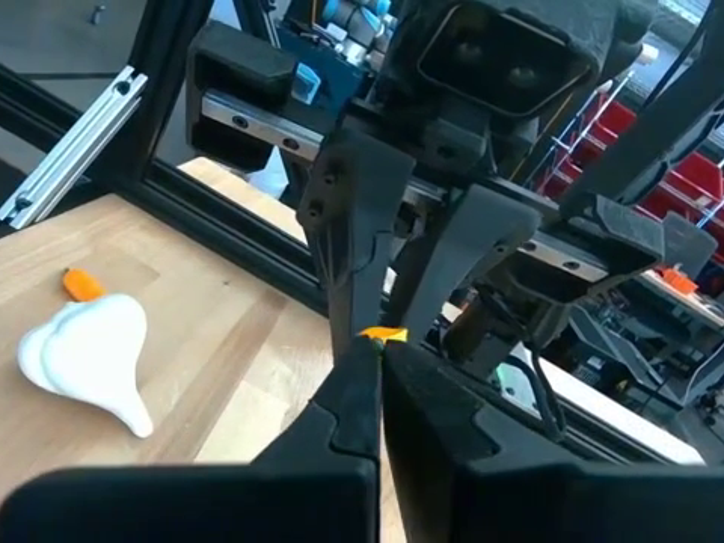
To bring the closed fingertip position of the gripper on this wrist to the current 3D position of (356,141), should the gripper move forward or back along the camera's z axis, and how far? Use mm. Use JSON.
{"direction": "forward", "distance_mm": 50}

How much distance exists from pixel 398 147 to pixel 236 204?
13.12 inches

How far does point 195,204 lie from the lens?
44.9cm

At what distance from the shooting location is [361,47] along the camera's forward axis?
222.9cm

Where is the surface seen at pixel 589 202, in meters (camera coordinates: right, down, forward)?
(0.087, -0.026, 0.194)

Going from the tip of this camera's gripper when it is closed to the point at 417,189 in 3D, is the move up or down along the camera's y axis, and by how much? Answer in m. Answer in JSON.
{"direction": "up", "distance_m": 0.048}

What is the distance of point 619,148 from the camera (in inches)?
15.89

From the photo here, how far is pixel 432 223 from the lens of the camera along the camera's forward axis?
177mm

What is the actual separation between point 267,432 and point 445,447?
258 millimetres

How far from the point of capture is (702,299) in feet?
10.209

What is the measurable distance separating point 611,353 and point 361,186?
2.095 m

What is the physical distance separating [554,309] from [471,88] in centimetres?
27.7

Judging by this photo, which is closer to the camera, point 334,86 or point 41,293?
point 41,293

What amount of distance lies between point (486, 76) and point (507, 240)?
2.15 inches

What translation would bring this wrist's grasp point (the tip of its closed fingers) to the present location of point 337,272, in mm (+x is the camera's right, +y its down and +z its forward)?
(-12, -19, 63)

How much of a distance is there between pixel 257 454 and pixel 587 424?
1.229 ft

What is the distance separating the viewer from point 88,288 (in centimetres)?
30.1

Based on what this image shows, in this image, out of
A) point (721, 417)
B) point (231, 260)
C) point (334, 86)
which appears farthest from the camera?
point (721, 417)

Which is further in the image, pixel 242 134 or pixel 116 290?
pixel 116 290

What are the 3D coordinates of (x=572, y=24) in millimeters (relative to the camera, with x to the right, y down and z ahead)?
(58, -68, 139)

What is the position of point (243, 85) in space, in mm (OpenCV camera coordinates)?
(-41, -64, 167)

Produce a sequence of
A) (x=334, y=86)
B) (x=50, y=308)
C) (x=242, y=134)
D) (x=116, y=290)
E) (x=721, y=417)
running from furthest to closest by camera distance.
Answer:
(x=721, y=417) > (x=334, y=86) > (x=116, y=290) > (x=50, y=308) > (x=242, y=134)

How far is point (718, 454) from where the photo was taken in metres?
3.090

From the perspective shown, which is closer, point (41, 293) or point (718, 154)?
point (41, 293)

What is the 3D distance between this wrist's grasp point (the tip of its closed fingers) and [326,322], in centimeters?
33.2

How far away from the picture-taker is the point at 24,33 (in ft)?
8.733

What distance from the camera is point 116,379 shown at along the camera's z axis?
23.2cm
